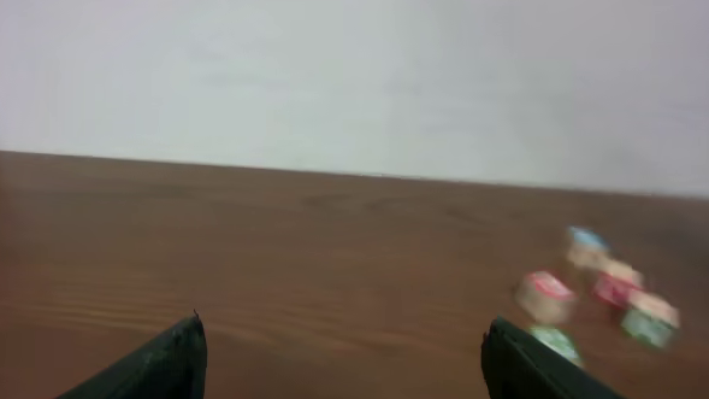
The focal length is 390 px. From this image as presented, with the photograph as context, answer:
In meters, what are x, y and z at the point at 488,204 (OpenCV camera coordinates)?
(0.194, 0.007, 0.572)

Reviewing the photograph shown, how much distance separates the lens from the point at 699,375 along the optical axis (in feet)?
1.078

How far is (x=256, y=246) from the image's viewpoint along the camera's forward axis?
0.437 meters

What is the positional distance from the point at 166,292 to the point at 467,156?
0.459 metres

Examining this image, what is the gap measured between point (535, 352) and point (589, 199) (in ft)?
2.081

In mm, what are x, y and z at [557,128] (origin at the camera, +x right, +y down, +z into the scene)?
(306, -107, 593)

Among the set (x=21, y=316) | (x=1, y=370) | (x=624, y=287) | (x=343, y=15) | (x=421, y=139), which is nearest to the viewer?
(x=1, y=370)

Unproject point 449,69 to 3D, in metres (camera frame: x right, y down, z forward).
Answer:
(0.134, -0.183, 0.553)

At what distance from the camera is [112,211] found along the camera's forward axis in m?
0.476

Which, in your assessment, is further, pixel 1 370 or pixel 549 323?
pixel 549 323

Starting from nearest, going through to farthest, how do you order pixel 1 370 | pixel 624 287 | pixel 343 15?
pixel 1 370, pixel 624 287, pixel 343 15

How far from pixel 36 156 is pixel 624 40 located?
0.882m

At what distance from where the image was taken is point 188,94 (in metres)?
0.566

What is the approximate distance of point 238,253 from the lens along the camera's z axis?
42.3cm

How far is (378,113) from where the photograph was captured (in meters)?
0.581

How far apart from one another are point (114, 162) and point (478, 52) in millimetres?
570

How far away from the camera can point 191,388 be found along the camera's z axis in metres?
0.089

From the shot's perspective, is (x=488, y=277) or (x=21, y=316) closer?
(x=21, y=316)

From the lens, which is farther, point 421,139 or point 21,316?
point 421,139

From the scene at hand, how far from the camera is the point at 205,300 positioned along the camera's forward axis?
35.6 centimetres

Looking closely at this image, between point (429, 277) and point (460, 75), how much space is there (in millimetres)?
304

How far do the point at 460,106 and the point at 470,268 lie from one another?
25.9cm

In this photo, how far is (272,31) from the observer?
1.732 feet
